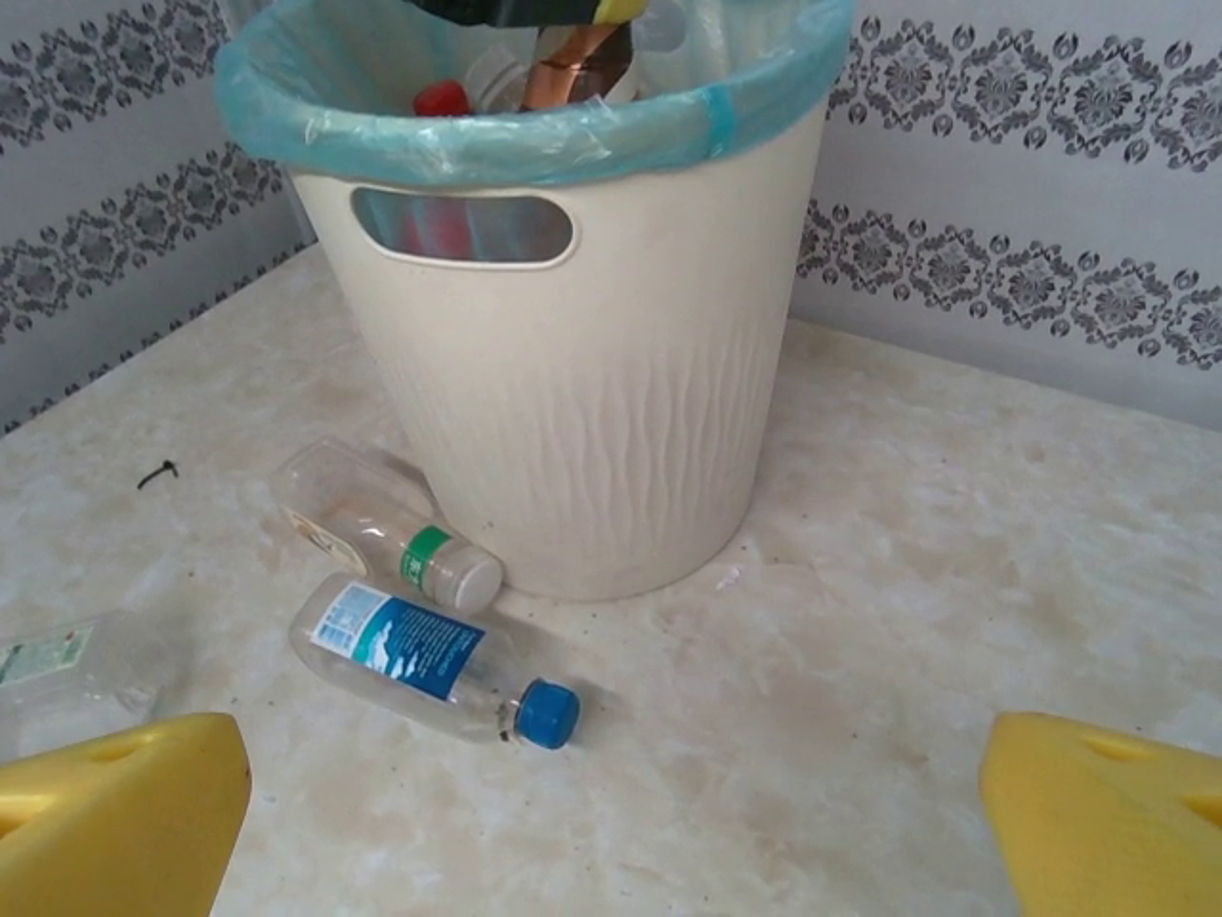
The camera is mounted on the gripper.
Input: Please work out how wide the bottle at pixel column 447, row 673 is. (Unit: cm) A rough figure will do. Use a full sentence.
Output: To fit around the bottle at pixel column 447, row 673, the fingers should spread 5 centimeters.
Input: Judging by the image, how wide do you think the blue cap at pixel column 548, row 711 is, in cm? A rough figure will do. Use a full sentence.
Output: To fit around the blue cap at pixel column 548, row 711, the fingers should spread 3 centimeters.
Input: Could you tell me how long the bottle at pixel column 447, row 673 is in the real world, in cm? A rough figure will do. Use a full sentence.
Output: Along its longest axis, the bottle at pixel column 447, row 673 measures 16 centimeters.
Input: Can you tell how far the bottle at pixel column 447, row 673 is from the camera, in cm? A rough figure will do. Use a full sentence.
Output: From the viewpoint of this photo, the bottle at pixel column 447, row 673 is 37 centimeters away.
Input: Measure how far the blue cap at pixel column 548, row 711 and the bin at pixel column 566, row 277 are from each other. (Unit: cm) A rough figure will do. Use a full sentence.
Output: The straight-line distance between the blue cap at pixel column 548, row 711 and the bin at pixel column 566, row 277 is 21 centimeters.
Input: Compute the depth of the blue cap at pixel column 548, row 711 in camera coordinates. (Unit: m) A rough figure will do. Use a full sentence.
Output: The distance between the lens and the blue cap at pixel column 548, row 711 is 0.37 meters.
